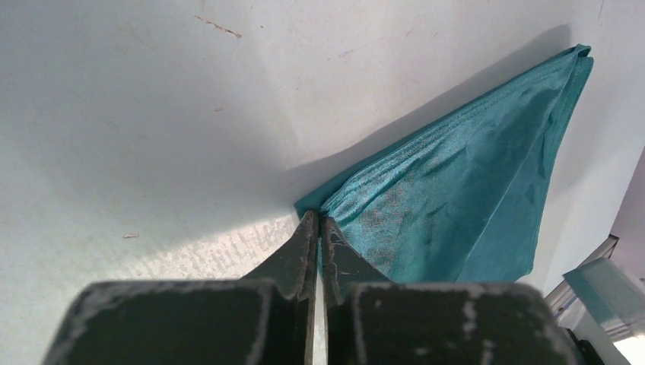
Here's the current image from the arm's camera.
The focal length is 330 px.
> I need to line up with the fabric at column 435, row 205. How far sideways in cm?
Right: 7.3 centimeters.
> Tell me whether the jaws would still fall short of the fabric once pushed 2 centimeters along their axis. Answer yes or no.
Yes.
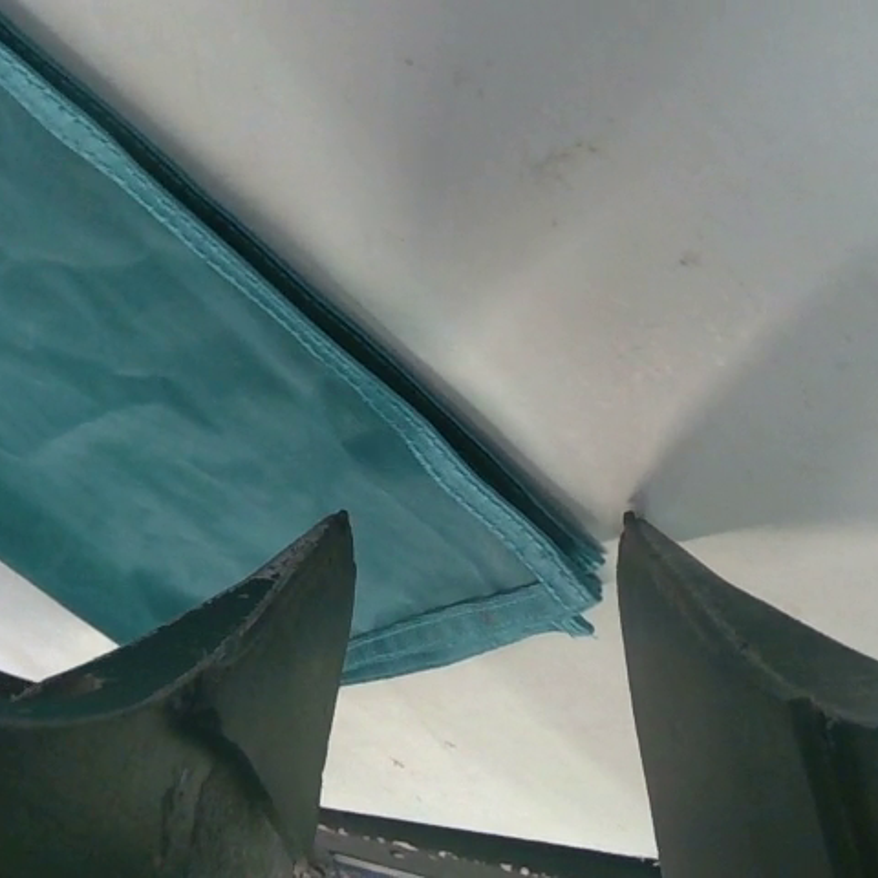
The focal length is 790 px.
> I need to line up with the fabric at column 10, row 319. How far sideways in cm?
Left: 12.0 centimeters.
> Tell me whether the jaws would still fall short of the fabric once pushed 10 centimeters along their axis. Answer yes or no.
No.
